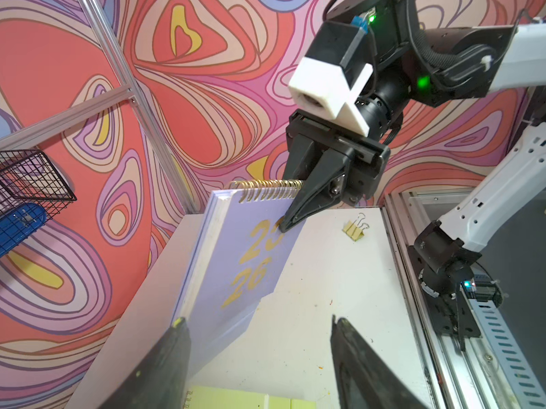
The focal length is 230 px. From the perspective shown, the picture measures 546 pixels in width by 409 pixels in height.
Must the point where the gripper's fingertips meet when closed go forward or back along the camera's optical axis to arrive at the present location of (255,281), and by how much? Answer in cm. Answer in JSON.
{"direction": "forward", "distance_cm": 14.2}

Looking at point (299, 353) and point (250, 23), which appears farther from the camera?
point (250, 23)

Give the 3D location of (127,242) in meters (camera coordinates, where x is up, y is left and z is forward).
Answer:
(-0.108, 0.438, 0.655)

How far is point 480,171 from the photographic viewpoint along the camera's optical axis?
2.221 ft

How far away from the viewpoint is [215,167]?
80.2cm

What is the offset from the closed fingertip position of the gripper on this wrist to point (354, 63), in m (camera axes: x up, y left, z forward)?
(0.135, -0.059, 0.056)

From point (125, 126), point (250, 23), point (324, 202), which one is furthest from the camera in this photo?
point (125, 126)

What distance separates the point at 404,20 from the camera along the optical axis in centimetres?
22.0

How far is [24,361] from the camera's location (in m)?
0.414

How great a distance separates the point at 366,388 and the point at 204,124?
74.3 centimetres

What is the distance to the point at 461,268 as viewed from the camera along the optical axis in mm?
430

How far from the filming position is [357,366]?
7.4cm

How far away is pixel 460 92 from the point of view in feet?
0.823

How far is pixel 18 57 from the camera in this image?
41.5 cm

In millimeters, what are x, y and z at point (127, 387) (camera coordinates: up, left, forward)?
(-46, 40, 60)

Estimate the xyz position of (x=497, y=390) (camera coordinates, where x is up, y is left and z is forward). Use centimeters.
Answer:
(-27.5, -35.1, 38.9)

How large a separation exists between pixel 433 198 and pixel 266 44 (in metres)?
0.622

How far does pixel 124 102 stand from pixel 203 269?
73.1 cm

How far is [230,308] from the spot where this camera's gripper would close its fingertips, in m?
0.145

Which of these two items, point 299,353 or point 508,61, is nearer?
point 508,61

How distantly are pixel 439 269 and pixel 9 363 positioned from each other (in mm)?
812

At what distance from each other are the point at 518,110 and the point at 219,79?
733 mm

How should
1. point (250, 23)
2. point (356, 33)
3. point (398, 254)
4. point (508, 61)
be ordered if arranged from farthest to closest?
1. point (398, 254)
2. point (250, 23)
3. point (508, 61)
4. point (356, 33)

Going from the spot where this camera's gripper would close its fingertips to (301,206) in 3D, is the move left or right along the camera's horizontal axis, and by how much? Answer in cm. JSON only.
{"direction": "right", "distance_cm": 3.2}

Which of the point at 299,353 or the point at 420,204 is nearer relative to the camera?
the point at 299,353

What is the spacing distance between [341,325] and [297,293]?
0.501 m

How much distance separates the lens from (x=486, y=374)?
1.328 feet
